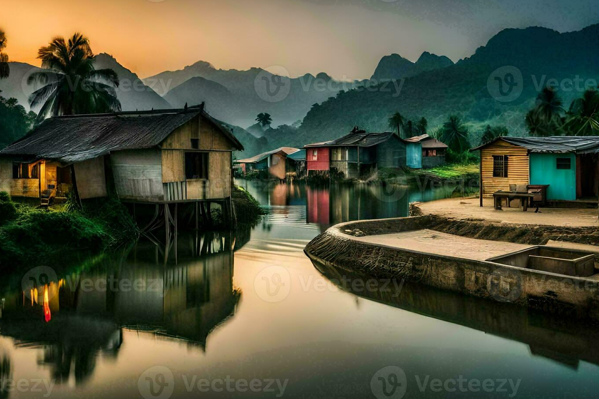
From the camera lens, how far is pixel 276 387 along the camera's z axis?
857 centimetres

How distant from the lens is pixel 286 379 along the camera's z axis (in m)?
8.93

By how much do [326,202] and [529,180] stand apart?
1845cm

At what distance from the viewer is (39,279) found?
50.6 ft

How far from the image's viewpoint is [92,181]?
71.4 ft

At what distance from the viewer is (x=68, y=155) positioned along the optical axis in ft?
68.9

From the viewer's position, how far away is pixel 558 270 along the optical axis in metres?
12.1

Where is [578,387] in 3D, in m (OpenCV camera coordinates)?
(4.61, 3.11, 8.22)

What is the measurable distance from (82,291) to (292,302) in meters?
6.18

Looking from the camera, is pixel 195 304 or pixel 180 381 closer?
pixel 180 381

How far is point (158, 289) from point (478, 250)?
9.51m

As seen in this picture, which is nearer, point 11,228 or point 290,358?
point 290,358

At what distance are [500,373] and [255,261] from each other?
1124cm

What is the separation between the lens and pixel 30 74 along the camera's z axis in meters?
35.2

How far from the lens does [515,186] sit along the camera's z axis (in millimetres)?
20911

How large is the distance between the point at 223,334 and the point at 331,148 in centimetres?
4793

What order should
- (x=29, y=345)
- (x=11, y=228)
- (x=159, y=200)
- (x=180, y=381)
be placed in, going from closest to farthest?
(x=180, y=381) → (x=29, y=345) → (x=11, y=228) → (x=159, y=200)

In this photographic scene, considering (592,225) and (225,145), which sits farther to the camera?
(225,145)

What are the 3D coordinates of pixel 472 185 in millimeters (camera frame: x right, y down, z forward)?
(18113, -1490, 52010)

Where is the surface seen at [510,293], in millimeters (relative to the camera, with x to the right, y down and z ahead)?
(4766, 2128, 11221)

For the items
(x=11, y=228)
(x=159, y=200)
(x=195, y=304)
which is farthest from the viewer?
(x=159, y=200)

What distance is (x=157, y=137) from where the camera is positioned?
2095 centimetres

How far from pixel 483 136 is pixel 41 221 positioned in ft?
221
